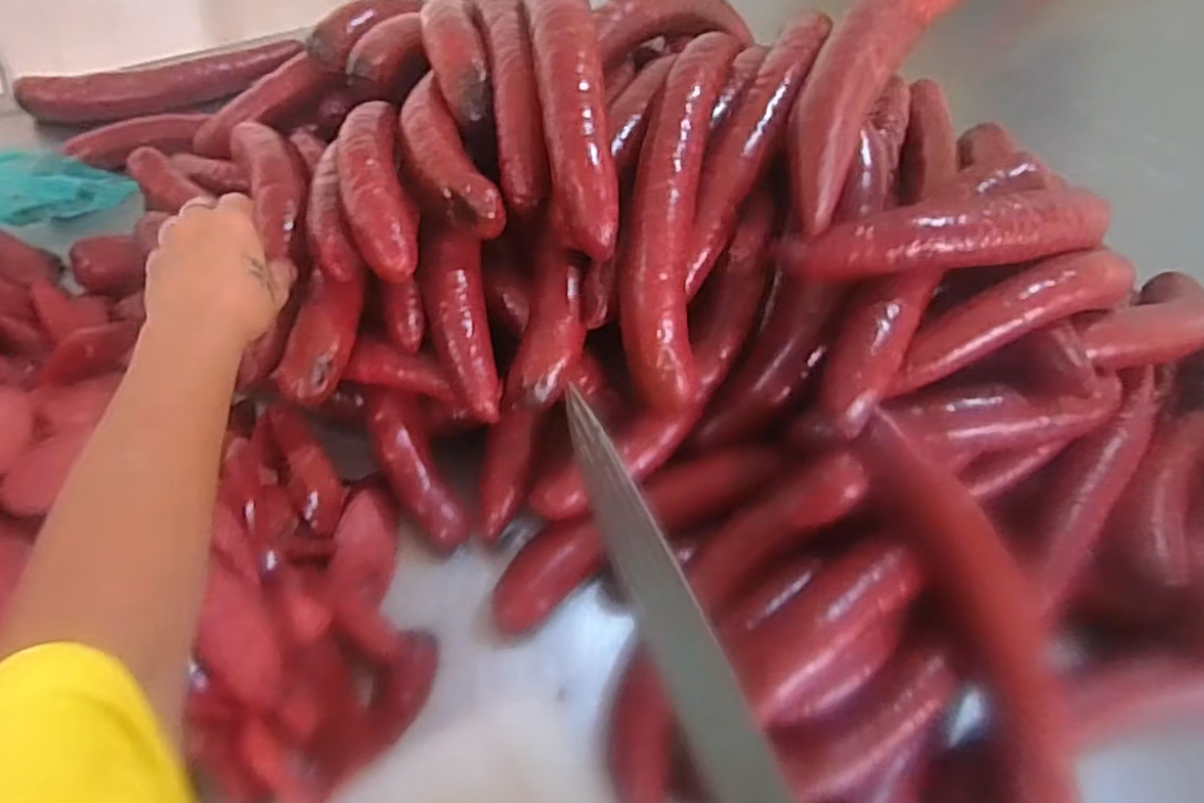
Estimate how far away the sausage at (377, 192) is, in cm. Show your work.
Opposite edges: (358, 105), (398, 283)
True size ≈ 11.8 cm
Apparent size = sqrt((398 - 358)^2 + (283 - 105)^2) = 182 px
Focal length ≈ 730 px
Depth = focal length * true size / apparent size = 730 * 11.8 / 182 = 47.3 cm
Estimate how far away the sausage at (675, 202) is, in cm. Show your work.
Opposite edges: (697, 38), (647, 411)
True size ≈ 22.8 cm
Apparent size = sqrt((697 - 647)^2 + (411 - 38)^2) = 376 px
Depth = focal length * true size / apparent size = 730 * 22.8 / 376 = 44.3 cm
